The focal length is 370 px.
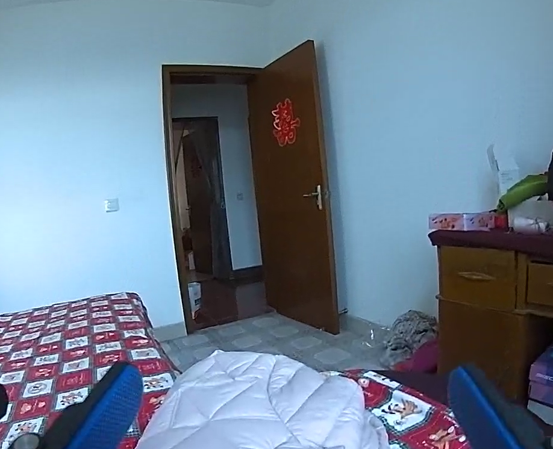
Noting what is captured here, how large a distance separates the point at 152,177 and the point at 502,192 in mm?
2166

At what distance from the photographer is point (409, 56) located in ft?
5.347

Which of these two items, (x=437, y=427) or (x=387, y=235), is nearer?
(x=437, y=427)

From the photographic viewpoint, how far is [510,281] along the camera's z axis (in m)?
0.814

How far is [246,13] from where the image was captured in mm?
2824

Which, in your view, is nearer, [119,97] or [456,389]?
[456,389]

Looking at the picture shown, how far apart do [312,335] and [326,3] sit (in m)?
2.237

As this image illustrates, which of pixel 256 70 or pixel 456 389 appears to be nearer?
pixel 456 389

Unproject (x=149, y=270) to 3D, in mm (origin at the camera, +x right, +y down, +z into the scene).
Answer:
(-893, 311, 2463)

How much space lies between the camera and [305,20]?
2369mm

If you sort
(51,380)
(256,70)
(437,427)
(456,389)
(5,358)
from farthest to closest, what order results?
(256,70)
(5,358)
(51,380)
(437,427)
(456,389)

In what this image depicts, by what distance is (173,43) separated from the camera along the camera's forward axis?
2.542m

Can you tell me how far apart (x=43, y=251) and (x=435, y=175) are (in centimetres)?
238.8

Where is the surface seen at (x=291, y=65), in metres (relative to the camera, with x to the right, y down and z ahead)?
(0.093, -1.118, 2.413)

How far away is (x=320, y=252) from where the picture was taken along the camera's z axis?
2.361m

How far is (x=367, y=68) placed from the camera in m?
1.911

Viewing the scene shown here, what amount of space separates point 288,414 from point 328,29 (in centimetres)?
237.9

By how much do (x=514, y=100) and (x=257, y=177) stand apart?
2143mm

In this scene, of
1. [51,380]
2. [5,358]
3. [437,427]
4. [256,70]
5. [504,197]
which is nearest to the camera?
[437,427]

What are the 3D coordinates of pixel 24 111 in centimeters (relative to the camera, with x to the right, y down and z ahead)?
(-174.2, -82.1, 202.2)

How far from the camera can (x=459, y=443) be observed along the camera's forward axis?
36.5 centimetres

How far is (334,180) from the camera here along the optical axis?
2.309m

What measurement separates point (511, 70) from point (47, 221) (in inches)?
106.21
